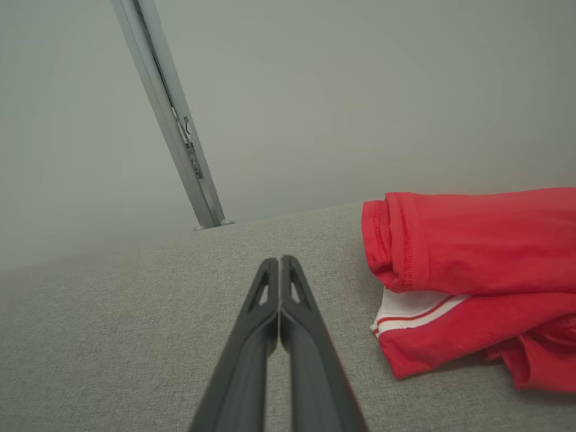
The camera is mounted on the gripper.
Point (381, 288) or point (413, 60): which one is nearer the camera?
[a] point (381, 288)
[b] point (413, 60)
=> a
How far is point (47, 409) from me, looking through this camera?
[a] 8.4 inches
[b] 3.2 inches
[c] 5.2 inches
[d] 2.0 inches
=> a
How far is point (321, 203) from me, looking through this camera?
[a] 13.8 inches
[b] 29.9 inches
[c] 2.9 inches
[d] 6.4 inches
=> b
dist point (511, 212) to point (381, 288)?
[a] 4.8 inches
[b] 7.3 inches
[c] 3.2 inches
[d] 11.1 inches
=> a
Which is closer: point (135, 398), point (538, 321)?
[a] point (538, 321)
[b] point (135, 398)
=> a
Depth to point (511, 212), please.
[a] 4.6 inches
[b] 9.8 inches
=> b
Roughly how far is point (321, 203) from point (47, 409) in the actual scene?
[a] 10.1 inches
[b] 25.2 inches
[c] 15.9 inches
=> b
